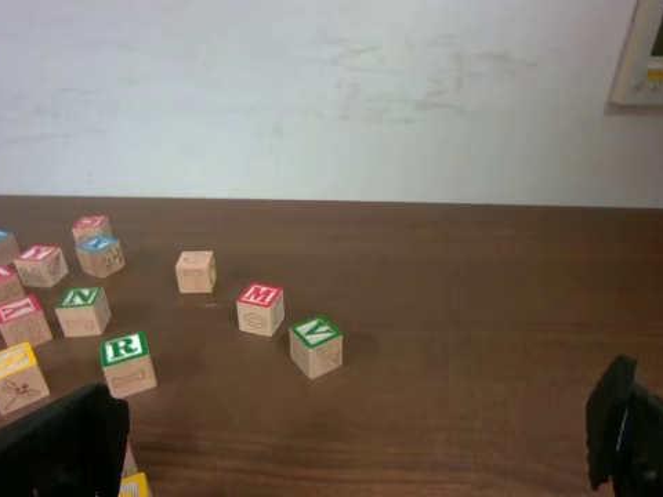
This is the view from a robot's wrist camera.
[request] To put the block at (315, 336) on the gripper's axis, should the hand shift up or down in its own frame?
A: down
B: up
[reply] A
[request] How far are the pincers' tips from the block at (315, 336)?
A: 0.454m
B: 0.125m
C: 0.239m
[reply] C
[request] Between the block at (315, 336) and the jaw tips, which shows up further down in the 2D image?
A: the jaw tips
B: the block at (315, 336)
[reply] A
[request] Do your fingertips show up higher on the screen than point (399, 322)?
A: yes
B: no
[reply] B
